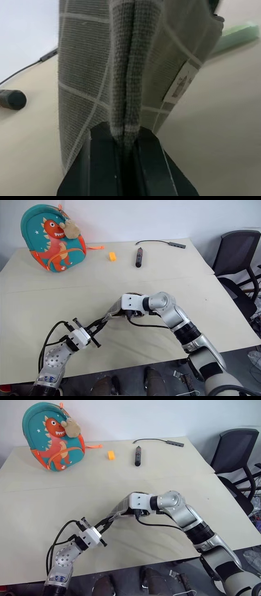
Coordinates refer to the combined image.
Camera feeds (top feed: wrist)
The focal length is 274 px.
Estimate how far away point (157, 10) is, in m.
0.070
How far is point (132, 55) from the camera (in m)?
0.070
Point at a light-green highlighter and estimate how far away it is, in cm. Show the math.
Location: (236, 36)
Edges: (230, 28), (237, 47)
Apparent size = sqrt((237 - 230)^2 + (47 - 28)^2) = 20 px
Physical size ≈ 2.2 cm
Depth = focal length * physical size / apparent size = 274 * 2.2 / 20 = 30.1 cm
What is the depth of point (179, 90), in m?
0.148
